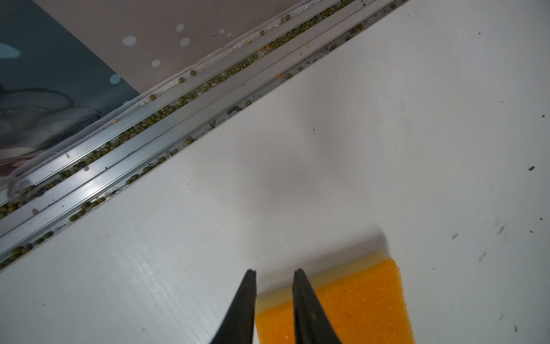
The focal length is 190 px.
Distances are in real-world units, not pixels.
**how far is it the spot at pixel column 421, row 24 to the spot at pixel column 399, row 94**
roughly 7.2 cm

**Is it the spot at pixel column 137, row 151 or the spot at pixel column 131, row 250 that's closer to the camera?**
the spot at pixel column 131, row 250

**From where this photo was taken, how far away is the spot at pixel column 421, row 24?**
roughly 18.9 cm

**How far away does the spot at pixel column 399, row 94 sit from the point where this was shot?**
roughly 18.1 cm

**Depth reading at the spot at pixel column 462, row 174?**
roughly 19.3 cm

**What's the camera's distance to the spot at pixel column 393, row 99?**
roughly 18.0 cm

